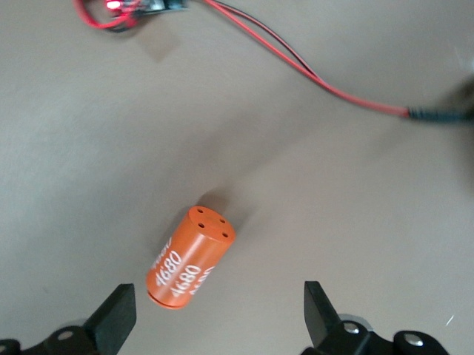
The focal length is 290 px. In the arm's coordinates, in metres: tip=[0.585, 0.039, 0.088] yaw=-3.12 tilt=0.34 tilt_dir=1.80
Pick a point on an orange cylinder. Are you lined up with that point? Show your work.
Orange cylinder: pixel (203, 237)
Spot straight below the gripper: (218, 205)
Error right in the image: about -0.012 m
Error up in the image: about -0.003 m
Image right, in the arm's axes = (cos(yaw), sin(yaw)) = (cos(-3.12), sin(-3.12)) = (-1.000, -0.022)
Image up, in the arm's axes = (-sin(yaw), cos(yaw)) = (0.022, -1.000)
Move = error right * image right + error up * image up = -0.012 * (-1.000, -0.022) + (-0.003) * (0.022, -1.000) = (0.012, 0.003) m
New position = tip + move = (0.585, 0.039) + (0.012, 0.003) = (0.597, 0.042) m
Distance to move = sqrt(0.012^2 + 0.003^2) = 0.012 m
Lined up (within 0.02 m)? 0.012 < 0.02, so yes
